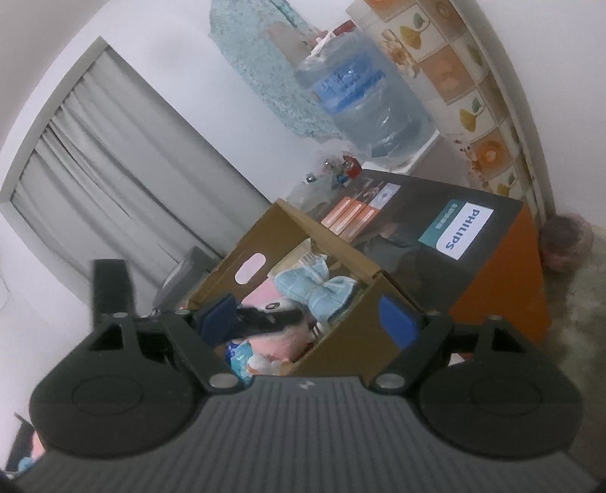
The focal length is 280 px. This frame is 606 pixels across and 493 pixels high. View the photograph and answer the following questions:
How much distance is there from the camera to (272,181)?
239.8 cm

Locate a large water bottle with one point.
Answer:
[364, 98]

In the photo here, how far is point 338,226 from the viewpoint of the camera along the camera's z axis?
0.68 m

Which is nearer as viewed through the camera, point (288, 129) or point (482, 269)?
point (482, 269)

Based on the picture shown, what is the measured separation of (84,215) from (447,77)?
3.13 m

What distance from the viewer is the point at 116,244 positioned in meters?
2.39

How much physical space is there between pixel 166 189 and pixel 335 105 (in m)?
2.17

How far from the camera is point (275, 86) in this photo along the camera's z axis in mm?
1650

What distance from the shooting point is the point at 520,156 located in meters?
0.49

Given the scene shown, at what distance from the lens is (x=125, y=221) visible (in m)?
2.35

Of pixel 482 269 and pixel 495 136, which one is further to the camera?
pixel 495 136

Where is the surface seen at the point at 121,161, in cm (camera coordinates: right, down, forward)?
(-179.3, -67.5, 217.7)

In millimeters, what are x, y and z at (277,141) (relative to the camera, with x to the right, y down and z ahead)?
(-275, -760, 2256)

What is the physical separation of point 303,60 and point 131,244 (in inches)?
100.20

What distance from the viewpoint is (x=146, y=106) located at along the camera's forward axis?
2.09 metres

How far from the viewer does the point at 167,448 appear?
0.110 ft

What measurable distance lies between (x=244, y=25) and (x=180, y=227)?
192.8 centimetres

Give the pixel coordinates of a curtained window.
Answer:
(114, 181)

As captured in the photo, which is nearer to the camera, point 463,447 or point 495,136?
point 463,447
